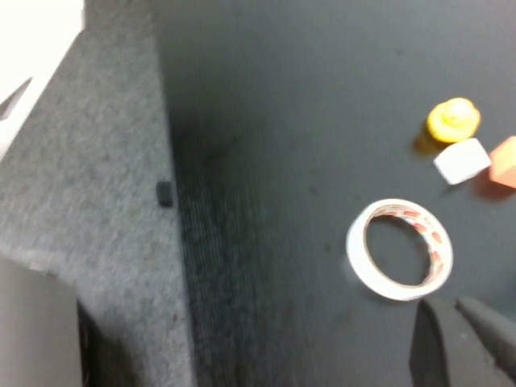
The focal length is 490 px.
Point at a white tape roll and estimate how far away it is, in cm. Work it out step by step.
Pixel: (399, 250)
Edges: (362, 213), (437, 288)
Apparent span = sqrt((437 - 362)^2 + (288 - 213)^2) = 106 px
Physical span ≈ 9.1 cm
Distance from the camera = focal length * physical span / apparent span = 490 * 9.1 / 106 = 42.1 cm
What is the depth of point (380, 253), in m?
0.453
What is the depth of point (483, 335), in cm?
9.4
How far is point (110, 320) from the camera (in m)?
1.013
